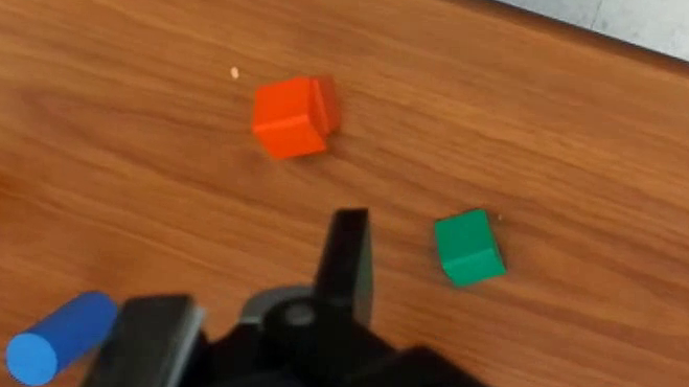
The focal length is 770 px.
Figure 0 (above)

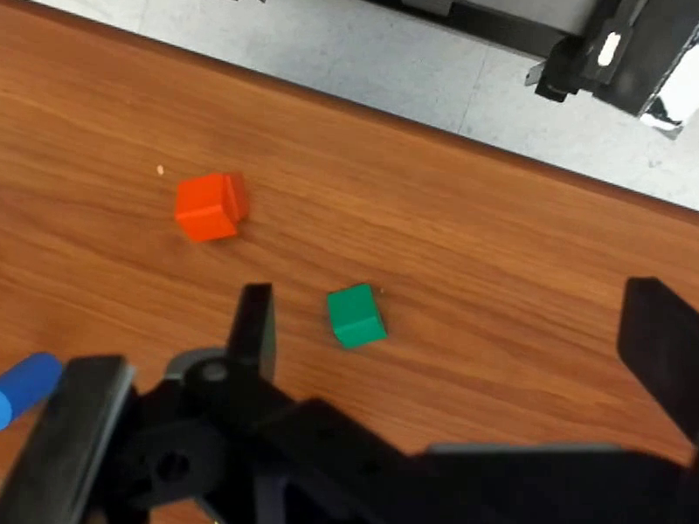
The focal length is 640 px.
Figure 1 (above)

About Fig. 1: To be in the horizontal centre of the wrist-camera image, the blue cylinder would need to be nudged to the right.
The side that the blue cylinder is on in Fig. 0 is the left.
